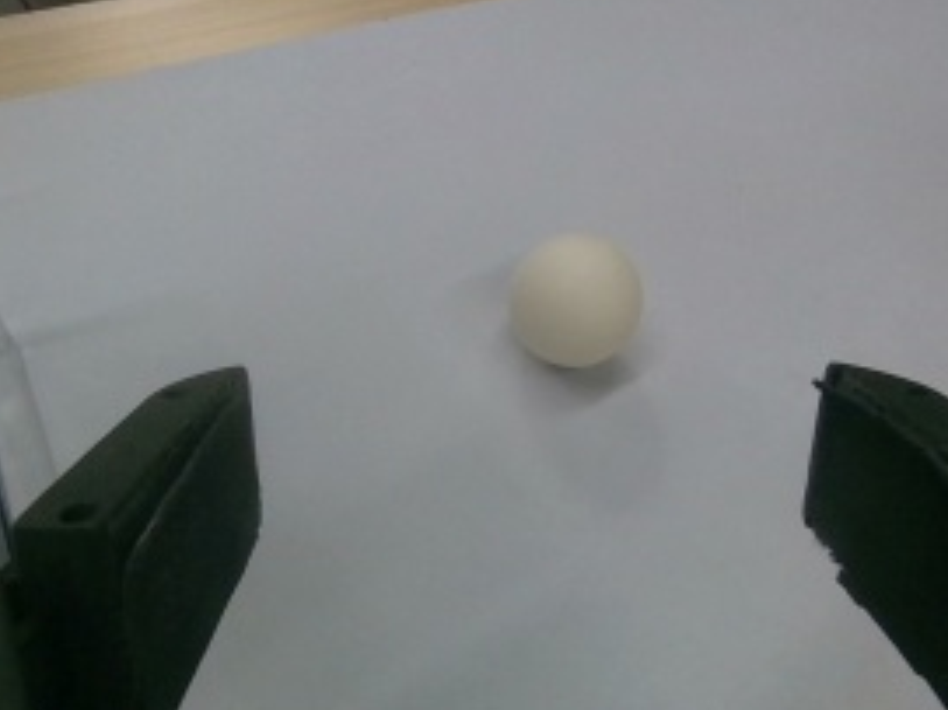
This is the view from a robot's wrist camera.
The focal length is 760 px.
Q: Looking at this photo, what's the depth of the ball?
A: 21.4 centimetres
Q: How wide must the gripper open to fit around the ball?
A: 3.8 centimetres
